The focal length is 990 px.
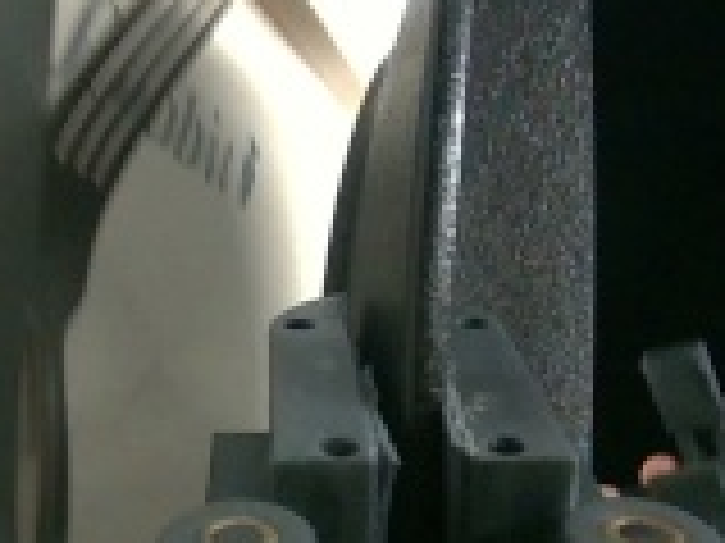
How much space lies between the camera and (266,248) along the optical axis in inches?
10.16

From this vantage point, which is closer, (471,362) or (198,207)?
(471,362)

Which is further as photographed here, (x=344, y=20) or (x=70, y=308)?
(x=344, y=20)

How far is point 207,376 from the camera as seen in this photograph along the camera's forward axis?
21.7 centimetres

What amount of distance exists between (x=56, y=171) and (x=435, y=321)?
3.60 inches

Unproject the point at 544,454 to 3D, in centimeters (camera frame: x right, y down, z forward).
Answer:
(1.4, 1.4, 7.8)

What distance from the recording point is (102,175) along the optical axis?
0.17m

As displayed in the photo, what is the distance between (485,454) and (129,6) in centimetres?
13.7

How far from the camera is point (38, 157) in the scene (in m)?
0.15

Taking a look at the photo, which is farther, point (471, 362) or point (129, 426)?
point (129, 426)

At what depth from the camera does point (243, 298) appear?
0.786ft

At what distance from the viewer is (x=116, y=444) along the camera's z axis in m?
0.18

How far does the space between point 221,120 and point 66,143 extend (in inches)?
2.80

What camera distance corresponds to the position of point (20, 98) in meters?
0.15

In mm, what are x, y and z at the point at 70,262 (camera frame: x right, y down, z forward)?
(-49, -1, 162)

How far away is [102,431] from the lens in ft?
0.56

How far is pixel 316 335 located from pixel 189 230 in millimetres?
106

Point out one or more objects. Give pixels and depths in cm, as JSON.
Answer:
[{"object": "dark fork", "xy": [129, 57], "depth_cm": 18.5}]
